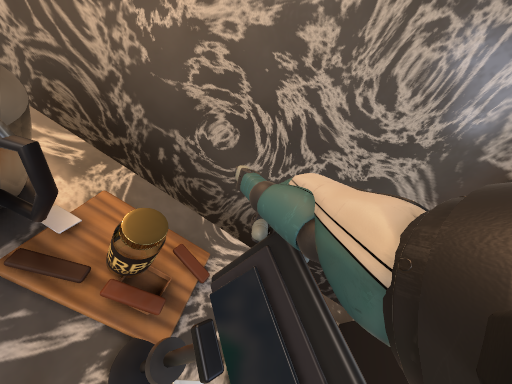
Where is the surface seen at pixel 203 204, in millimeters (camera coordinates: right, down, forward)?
(-354, 84, 1296)

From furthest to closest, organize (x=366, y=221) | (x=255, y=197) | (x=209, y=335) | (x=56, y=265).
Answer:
(x=56, y=265)
(x=209, y=335)
(x=255, y=197)
(x=366, y=221)

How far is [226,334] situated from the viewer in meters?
0.162

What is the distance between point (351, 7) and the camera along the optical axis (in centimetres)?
62.6

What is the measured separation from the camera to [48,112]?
113.5 cm

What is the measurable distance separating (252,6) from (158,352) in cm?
97.7

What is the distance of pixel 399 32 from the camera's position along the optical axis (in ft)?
2.084

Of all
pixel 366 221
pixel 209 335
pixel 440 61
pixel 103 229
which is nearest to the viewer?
pixel 366 221

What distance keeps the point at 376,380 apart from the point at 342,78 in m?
0.977

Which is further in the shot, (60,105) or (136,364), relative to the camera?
(60,105)

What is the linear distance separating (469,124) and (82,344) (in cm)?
130.5

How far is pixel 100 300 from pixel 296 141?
33.98 inches

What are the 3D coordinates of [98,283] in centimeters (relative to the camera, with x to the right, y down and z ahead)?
(-32.2, 18.7, 39.2)

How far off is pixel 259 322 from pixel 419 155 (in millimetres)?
1025

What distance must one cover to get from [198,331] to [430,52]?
3.272 ft

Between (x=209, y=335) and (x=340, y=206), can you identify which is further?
(x=209, y=335)

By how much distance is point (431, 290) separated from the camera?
37 millimetres

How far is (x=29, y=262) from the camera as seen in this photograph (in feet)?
1.133

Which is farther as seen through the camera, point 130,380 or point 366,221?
point 130,380

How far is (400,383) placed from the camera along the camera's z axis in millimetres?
486

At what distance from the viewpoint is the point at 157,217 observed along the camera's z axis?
379mm

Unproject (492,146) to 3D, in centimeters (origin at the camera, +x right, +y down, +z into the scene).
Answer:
(93.5, -18.0, 75.9)

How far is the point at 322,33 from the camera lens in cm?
67.7
